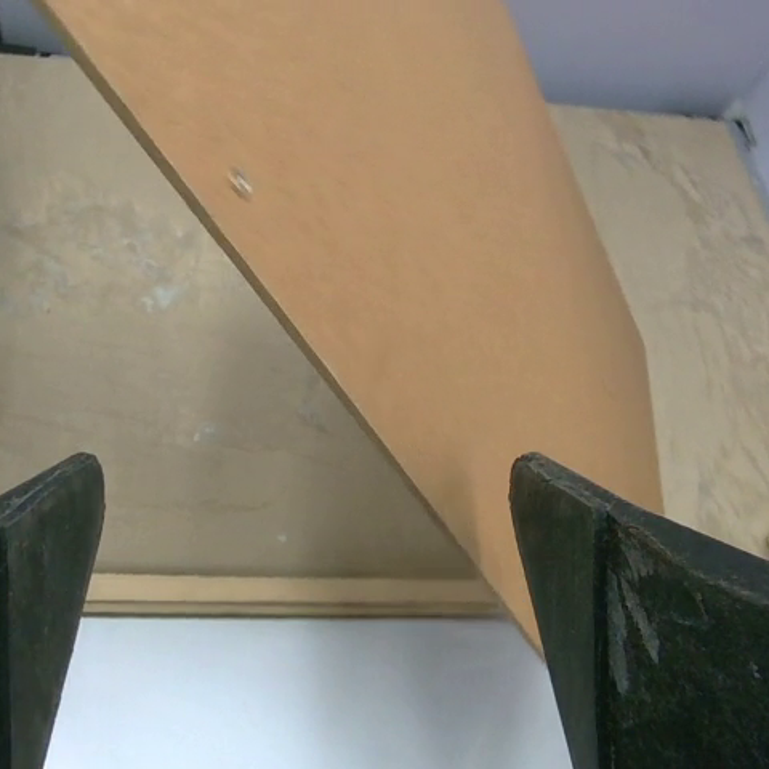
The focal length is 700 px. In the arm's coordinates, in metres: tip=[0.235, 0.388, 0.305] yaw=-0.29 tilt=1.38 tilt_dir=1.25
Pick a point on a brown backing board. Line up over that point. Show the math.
Brown backing board: pixel (342, 120)
Going straight down, the gripper lands at: (224, 647)
Error right in the picture ≈ 0.003 m
Error up in the picture ≈ 0.072 m
Picture right, in the arm's axes = (cos(yaw), sin(yaw)) = (cos(-0.29), sin(-0.29)) = (0.958, -0.286)
Picture up, in the arm's axes = (-sin(yaw), cos(yaw)) = (0.286, 0.958)
Move = error right × picture right + error up × picture up = 0.003 × (0.958, -0.286) + 0.072 × (0.286, 0.958) = (0.023, 0.068) m
Goal = tip + move = (0.235, 0.388) + (0.023, 0.068) = (0.258, 0.456) m
Length of the move = √(0.023² + 0.068²) = 0.072 m
Lined up before moving (within 0.02 m)? 0.072 ≥ 0.02, so no
